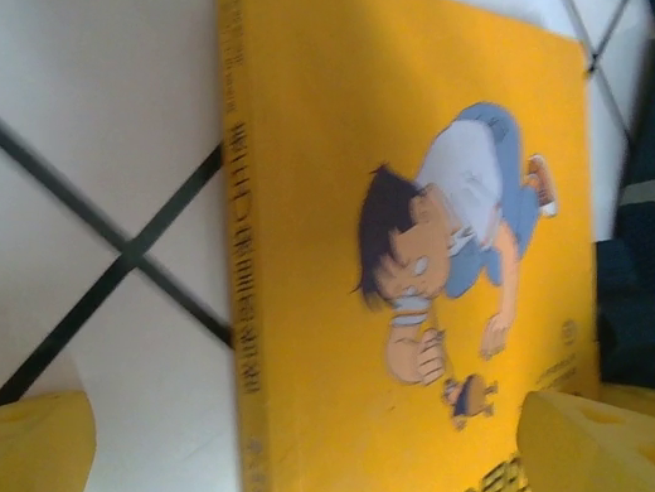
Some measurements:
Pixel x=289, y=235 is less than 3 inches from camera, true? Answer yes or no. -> No.
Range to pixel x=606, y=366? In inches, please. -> 8 inches.
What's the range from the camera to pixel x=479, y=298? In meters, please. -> 0.15 meters.
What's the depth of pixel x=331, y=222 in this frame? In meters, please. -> 0.11 meters.
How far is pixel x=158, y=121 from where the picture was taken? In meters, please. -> 0.10 meters.
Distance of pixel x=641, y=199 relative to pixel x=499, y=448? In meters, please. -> 0.15 meters.
